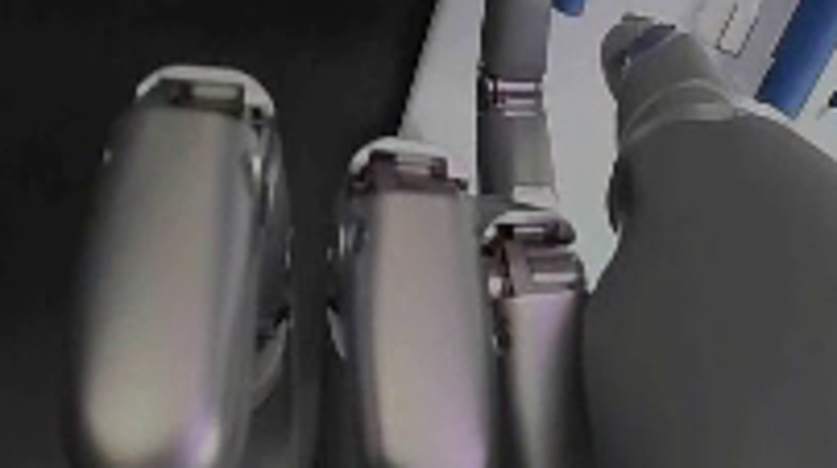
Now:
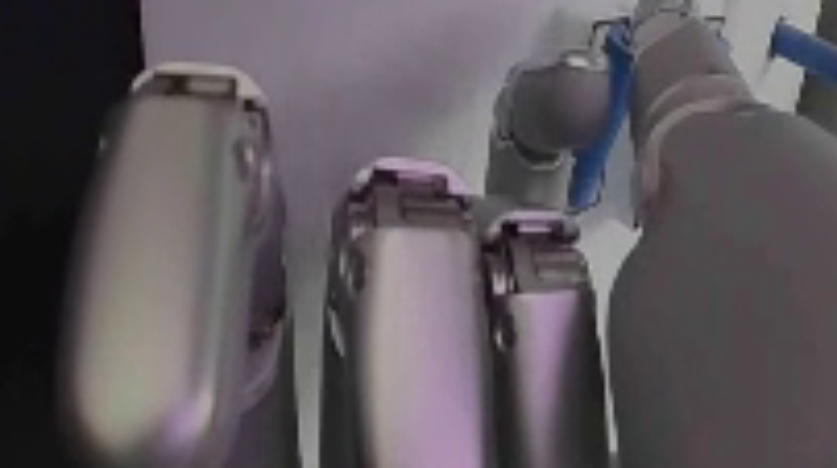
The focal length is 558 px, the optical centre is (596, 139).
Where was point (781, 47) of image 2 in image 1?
out of view
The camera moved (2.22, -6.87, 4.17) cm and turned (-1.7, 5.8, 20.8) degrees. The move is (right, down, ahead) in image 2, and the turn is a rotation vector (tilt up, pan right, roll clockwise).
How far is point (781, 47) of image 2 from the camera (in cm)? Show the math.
In image 1: out of view, so can't triangulate
Estimated depth ≈ 28.4 cm
